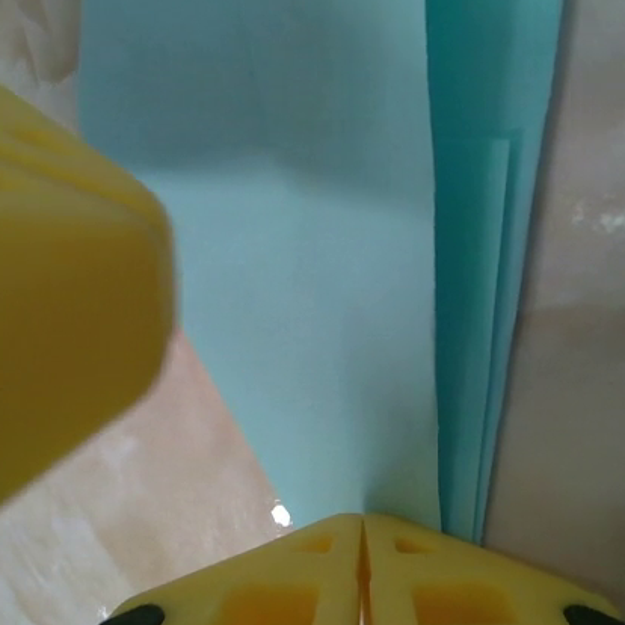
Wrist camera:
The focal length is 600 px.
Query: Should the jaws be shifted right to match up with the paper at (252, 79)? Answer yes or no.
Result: no
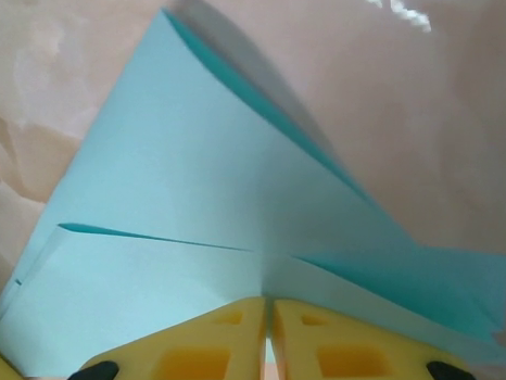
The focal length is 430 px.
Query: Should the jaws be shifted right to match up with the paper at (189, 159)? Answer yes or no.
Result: no
